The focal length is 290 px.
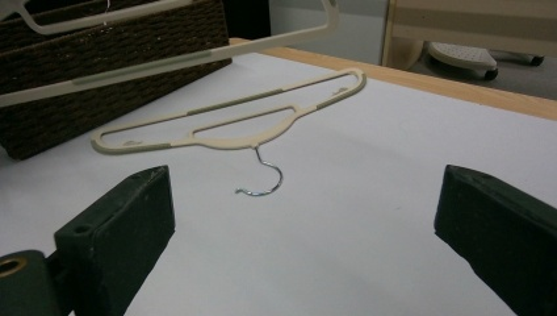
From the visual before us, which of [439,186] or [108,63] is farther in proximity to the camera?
[108,63]

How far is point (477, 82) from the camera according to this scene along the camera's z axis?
1.588 meters

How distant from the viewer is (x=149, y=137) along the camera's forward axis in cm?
38.7

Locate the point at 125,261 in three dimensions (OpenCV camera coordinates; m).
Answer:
(-0.036, 0.025, 0.067)

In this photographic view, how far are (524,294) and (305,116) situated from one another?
13.12 inches

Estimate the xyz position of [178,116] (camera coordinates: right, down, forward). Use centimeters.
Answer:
(-14.7, -6.0, 41.9)

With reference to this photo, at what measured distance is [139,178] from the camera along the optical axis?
8.0 cm

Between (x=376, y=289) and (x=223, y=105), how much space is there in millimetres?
322

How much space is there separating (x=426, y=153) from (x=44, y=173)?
450mm

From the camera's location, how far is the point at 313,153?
326 millimetres

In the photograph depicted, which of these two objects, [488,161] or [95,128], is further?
[95,128]

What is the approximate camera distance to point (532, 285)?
0.214 feet

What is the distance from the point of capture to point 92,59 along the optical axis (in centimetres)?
38.3

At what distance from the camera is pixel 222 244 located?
245 mm

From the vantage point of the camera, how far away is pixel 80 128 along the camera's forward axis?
402mm

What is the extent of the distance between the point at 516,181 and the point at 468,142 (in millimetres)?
62

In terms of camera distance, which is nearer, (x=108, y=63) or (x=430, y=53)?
(x=108, y=63)
